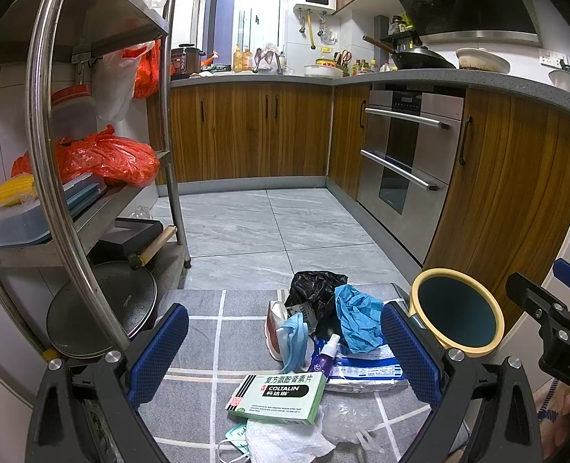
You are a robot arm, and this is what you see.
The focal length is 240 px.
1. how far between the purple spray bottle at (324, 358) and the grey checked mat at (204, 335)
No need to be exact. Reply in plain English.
That's roughly 21 centimeters.
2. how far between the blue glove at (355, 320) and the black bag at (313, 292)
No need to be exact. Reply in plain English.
That's roughly 8 centimeters.
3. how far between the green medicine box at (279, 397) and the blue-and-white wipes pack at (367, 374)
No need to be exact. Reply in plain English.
That's roughly 14 centimeters.
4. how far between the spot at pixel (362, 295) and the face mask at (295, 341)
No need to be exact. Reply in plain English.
That's roughly 16 centimeters.
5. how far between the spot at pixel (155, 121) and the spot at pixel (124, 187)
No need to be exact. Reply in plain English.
That's roughly 121 centimeters.
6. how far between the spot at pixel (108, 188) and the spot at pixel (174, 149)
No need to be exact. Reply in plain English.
That's roughly 118 centimeters.
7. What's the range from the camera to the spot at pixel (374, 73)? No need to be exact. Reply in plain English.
The depth is 86 centimeters.
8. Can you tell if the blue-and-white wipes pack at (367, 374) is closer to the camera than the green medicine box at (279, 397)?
no
